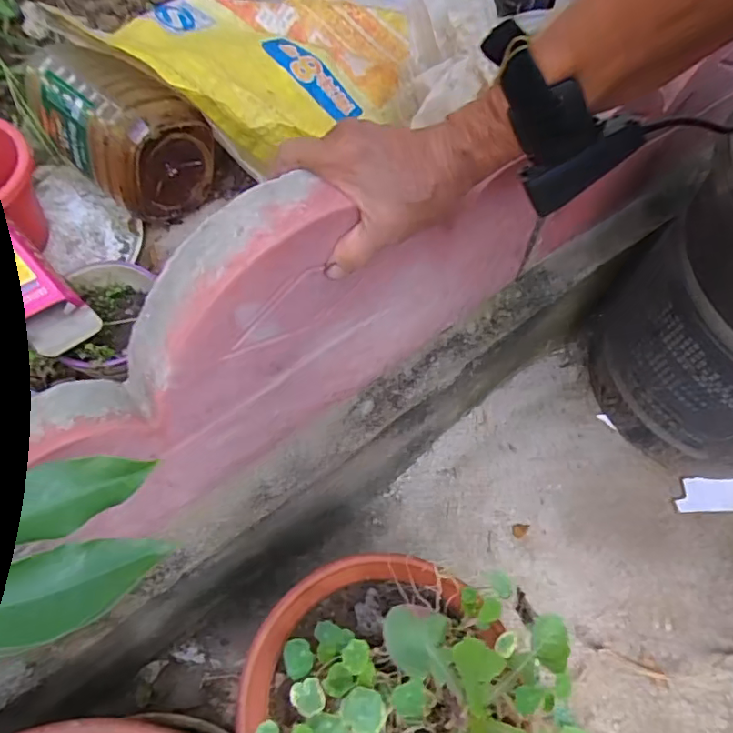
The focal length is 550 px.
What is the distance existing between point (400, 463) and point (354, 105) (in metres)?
0.56

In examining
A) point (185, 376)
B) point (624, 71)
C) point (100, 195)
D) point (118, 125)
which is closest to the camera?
point (624, 71)

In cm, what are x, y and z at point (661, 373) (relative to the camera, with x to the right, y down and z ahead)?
(30.2, 0.7, 56.7)

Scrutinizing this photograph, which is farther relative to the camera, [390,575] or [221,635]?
[221,635]

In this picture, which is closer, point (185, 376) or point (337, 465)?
point (185, 376)

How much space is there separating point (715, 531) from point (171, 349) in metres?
0.64

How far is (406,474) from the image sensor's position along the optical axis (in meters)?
0.64

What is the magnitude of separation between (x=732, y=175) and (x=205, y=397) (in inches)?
16.81

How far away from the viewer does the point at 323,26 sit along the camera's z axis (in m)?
0.89

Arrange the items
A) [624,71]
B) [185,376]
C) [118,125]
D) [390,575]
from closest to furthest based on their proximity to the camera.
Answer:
[624,71]
[185,376]
[390,575]
[118,125]

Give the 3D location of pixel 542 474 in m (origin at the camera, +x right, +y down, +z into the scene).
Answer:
(0.209, 0.128, 0.659)

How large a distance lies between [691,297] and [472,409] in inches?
10.36

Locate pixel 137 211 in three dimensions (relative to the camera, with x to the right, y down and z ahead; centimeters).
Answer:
(-31.8, -21.6, 77.1)

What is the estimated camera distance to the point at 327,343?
1.386 feet

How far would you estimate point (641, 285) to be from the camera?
0.62 meters

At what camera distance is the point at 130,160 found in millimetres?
705

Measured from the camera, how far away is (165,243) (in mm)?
821

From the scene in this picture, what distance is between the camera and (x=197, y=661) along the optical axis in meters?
0.55

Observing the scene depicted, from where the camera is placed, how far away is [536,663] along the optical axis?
41.4 centimetres

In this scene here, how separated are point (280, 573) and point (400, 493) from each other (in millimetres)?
157

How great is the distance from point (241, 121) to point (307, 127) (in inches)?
3.43

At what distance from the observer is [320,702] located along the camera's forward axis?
0.37 m

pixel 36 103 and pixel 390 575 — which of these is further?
pixel 36 103
